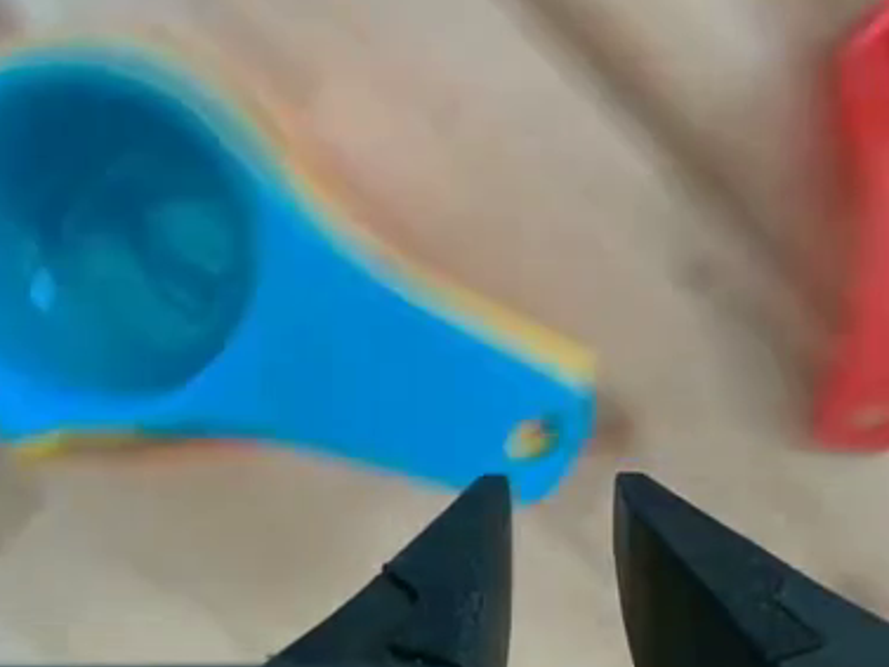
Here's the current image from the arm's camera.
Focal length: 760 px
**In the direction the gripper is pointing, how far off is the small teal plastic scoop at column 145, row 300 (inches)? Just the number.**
2.5

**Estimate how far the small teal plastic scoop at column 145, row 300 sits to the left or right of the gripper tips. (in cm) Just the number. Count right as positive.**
-8.6

